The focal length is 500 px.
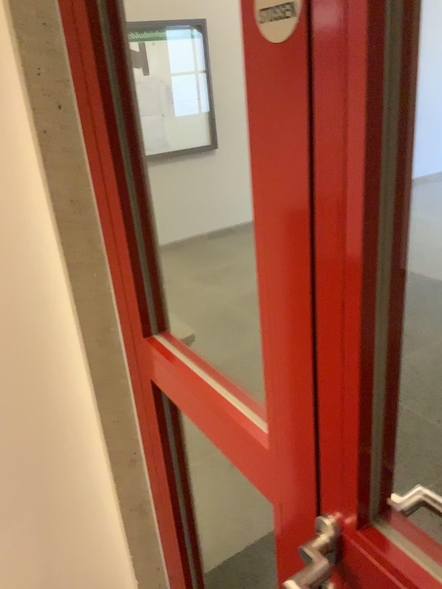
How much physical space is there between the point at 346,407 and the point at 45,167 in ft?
2.46

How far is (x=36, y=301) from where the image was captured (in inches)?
45.2

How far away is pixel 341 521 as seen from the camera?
0.54m

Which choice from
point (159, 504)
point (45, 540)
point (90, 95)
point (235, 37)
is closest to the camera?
point (90, 95)

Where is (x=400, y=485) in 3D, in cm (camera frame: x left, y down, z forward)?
(-76, 81, 214)

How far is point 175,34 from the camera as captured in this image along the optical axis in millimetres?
1120

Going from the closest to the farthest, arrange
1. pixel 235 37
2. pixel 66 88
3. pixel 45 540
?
1. pixel 66 88
2. pixel 235 37
3. pixel 45 540

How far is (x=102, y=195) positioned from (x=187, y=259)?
45 cm

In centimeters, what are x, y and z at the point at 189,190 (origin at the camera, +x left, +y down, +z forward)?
(8, -26, 128)

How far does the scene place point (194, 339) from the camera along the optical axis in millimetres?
1428

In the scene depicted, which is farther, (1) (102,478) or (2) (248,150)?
(1) (102,478)

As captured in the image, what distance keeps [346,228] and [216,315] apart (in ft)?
3.35

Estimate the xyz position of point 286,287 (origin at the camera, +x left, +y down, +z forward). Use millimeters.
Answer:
(-64, -7, 494)

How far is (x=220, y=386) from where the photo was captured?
0.80m

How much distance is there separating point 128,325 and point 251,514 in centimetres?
103

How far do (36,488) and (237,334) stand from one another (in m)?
0.66

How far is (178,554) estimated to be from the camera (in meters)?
1.25

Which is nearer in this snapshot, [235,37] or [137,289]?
[137,289]

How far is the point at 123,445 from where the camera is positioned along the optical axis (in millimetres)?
1228

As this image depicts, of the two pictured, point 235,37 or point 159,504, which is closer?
point 235,37

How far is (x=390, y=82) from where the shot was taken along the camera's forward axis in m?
0.38

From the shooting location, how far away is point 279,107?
0.44 meters

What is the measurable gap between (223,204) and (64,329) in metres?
0.51
